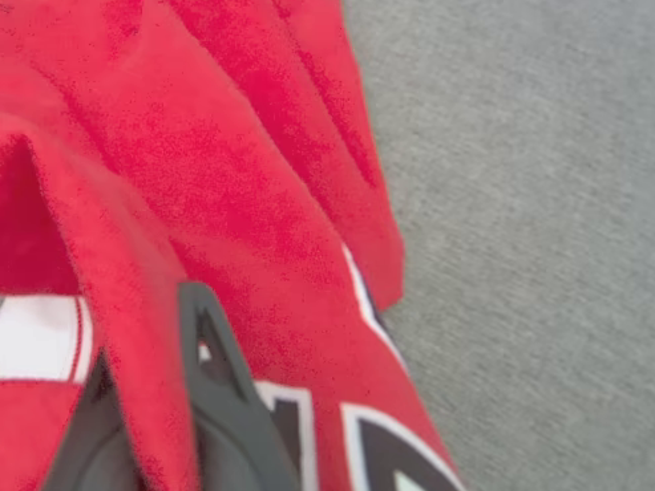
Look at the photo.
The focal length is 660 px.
(1) Pick the farther one: the surface at (570, 63) or the surface at (513, 378). Tell me briefly.
Solution: The farther one is the surface at (570, 63).
(2) Pick the farther one: the surface at (371, 51) or the surface at (570, 397). Tell me briefly.
Solution: The farther one is the surface at (371, 51).
(3) What distance is there between the surface at (513, 378) and the surface at (570, 397)? A rough figure will do. Tell me briefly.
Solution: About 2 cm.
(4) What's the depth of the surface at (486, 227) in this frame? A rough figure will do. Tell me briefly.
Solution: Around 24 cm.
